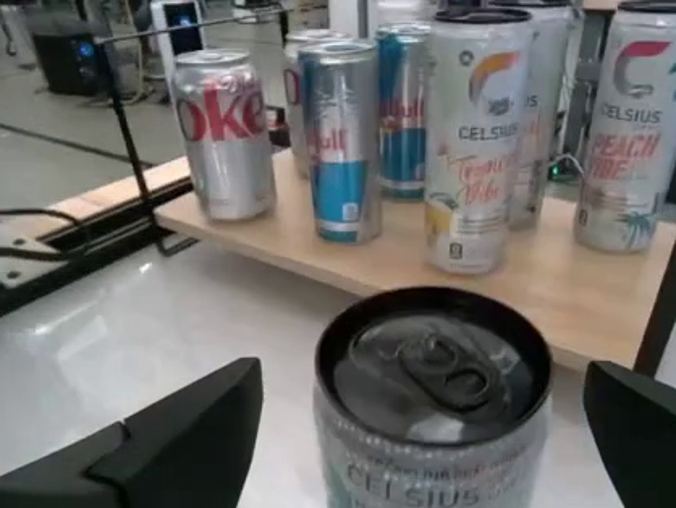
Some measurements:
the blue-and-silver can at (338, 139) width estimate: 46 mm
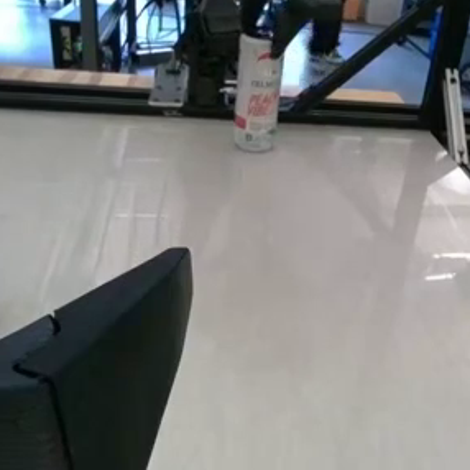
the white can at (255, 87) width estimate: 55 mm
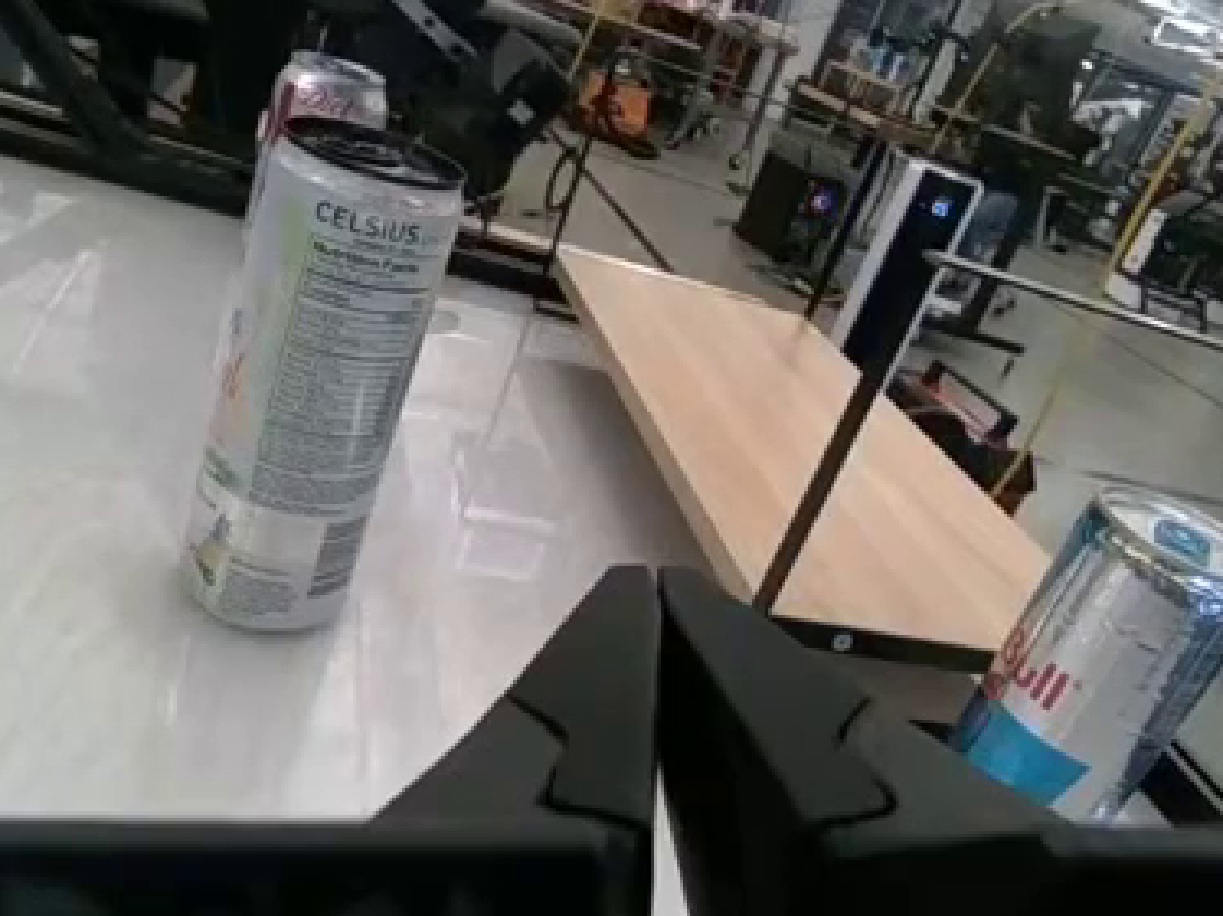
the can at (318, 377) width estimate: 58 mm
